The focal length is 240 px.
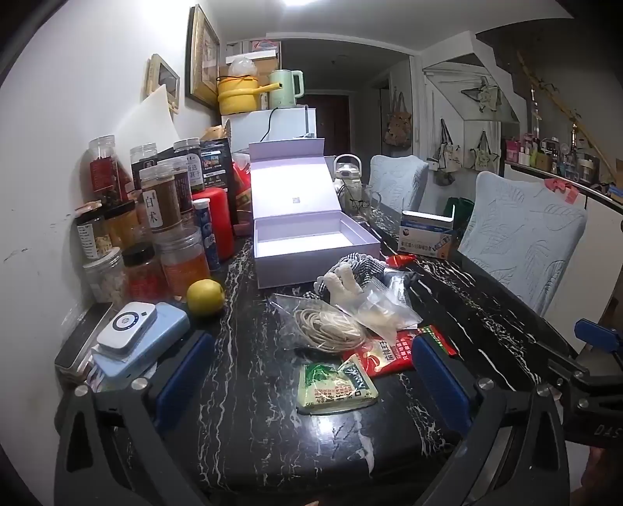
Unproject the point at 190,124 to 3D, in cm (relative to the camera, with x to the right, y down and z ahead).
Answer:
(-51.5, -59.6, 80.8)

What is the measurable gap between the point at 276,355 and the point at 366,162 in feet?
12.614

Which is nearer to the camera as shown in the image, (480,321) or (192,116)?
(480,321)

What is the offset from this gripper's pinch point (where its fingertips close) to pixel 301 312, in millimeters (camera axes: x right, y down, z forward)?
(-10, 20, 133)

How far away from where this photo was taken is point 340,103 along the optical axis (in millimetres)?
3455

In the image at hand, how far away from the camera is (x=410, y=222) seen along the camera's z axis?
0.475 meters

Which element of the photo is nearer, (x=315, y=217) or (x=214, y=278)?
(x=214, y=278)

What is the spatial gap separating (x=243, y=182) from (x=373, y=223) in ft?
1.293

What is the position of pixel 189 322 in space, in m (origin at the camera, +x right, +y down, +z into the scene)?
(-0.173, 0.086, 0.303)

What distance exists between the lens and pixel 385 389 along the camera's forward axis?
21.5cm

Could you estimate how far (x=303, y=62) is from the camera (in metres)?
2.033

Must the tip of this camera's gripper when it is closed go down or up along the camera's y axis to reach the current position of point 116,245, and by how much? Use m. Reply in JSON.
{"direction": "up", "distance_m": 0.066}

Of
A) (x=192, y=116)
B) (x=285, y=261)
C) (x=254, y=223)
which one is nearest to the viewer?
(x=285, y=261)

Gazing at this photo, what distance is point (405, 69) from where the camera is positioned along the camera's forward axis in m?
1.670

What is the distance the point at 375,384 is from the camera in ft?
0.733

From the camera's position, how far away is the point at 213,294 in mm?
319

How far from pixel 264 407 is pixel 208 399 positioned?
0.208ft

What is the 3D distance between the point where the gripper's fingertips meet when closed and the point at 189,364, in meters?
0.069

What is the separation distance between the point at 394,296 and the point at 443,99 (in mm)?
2494

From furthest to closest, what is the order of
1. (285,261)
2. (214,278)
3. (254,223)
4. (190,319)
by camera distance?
(254,223) → (214,278) → (285,261) → (190,319)

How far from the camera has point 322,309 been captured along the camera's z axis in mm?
273

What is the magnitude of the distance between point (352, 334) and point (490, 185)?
2.446 feet

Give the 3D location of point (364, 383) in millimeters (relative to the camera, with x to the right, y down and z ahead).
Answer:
(53, 120, 212)

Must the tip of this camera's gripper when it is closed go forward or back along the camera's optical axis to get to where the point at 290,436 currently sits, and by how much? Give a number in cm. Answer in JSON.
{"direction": "forward", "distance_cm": 4.4}

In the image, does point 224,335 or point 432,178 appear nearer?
point 224,335

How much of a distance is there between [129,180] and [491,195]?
1016 mm

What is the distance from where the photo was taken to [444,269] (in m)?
0.432
